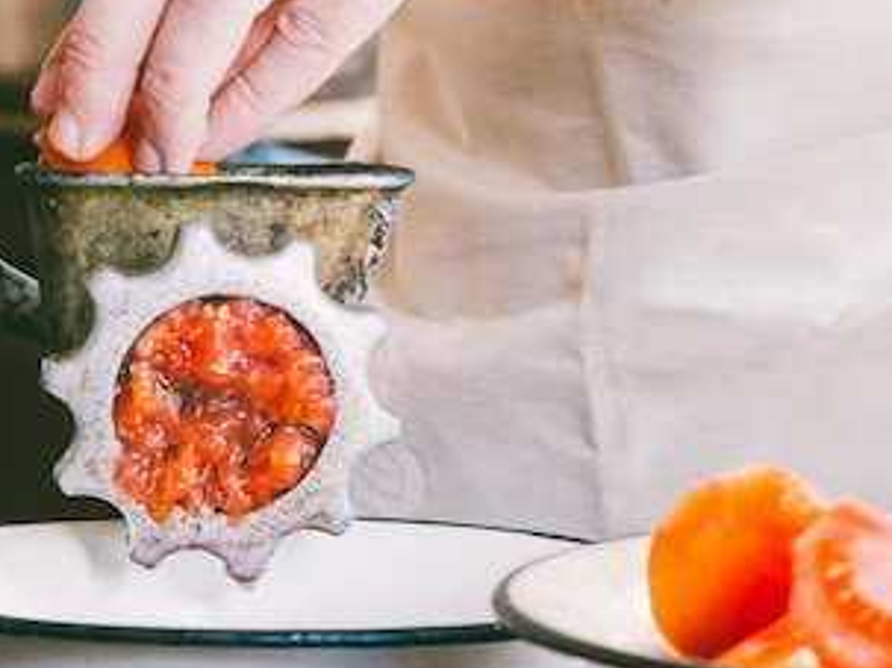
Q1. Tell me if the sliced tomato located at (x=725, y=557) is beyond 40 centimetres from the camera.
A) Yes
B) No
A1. A

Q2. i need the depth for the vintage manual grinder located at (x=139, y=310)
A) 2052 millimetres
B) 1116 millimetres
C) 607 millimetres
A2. B

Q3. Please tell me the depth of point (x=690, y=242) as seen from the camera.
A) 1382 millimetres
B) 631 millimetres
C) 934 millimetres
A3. A

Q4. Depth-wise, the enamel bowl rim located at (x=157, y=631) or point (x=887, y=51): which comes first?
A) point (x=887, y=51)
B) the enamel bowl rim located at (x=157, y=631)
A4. B

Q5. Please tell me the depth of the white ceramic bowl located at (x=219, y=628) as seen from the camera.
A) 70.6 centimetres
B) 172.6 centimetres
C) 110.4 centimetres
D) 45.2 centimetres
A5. C

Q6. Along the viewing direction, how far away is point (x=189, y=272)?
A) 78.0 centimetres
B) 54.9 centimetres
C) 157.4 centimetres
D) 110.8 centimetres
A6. D

